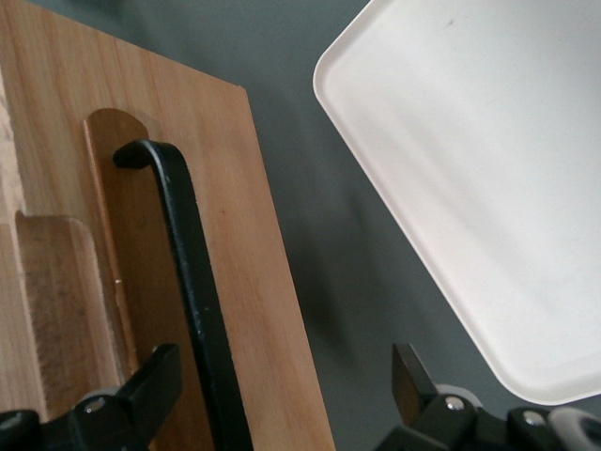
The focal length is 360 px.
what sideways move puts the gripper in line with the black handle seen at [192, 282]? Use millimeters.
left by 29 millimeters
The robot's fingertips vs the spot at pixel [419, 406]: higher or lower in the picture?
higher
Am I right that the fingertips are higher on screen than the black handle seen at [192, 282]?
no
